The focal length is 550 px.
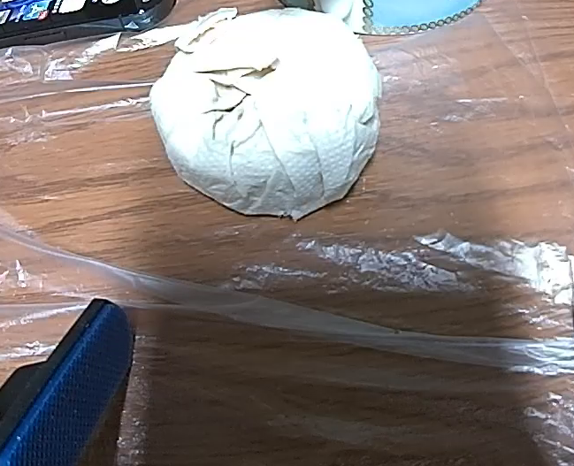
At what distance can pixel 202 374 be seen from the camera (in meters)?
0.112

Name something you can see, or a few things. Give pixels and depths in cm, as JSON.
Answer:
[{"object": "crumpled paper ball", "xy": [266, 123], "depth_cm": 11.0}]

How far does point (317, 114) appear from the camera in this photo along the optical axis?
0.110 metres

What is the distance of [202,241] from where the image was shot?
0.415 ft

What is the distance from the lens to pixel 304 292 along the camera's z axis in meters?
0.118

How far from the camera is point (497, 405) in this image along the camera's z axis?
10.1cm

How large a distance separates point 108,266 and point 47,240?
20mm

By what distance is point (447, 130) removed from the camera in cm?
13.3

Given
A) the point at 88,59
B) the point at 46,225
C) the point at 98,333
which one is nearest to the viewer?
the point at 98,333

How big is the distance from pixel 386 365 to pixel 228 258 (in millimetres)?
42

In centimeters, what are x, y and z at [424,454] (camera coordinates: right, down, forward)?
(2.5, 4.4, 9.9)

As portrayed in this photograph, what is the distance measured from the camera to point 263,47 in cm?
11.4

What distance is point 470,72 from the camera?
0.465 ft

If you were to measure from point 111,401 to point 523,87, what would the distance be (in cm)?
13.1

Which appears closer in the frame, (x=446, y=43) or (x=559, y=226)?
(x=559, y=226)

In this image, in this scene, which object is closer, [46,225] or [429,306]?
[429,306]

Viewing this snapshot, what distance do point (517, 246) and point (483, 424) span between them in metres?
0.042

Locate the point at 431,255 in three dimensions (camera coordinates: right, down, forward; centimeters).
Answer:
(3.2, 0.5, 11.8)
